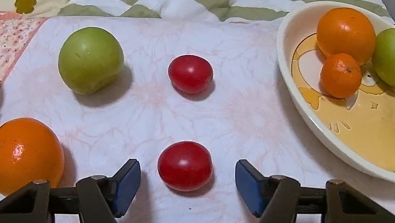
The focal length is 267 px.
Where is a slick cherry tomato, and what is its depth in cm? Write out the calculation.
Pixel: (184, 171)
Opposite edges: (157, 171), (212, 162)
Span in pixels = √((212 − 157)² + (171 − 162)²) = 56 px
Actual span ≈ 3.3 cm
Depth = focal length × actual span ÷ span in pixels = 267 × 3.3 ÷ 56 = 15.7 cm
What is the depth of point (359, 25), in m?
0.192
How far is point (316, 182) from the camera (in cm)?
16.7
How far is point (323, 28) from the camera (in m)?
0.208
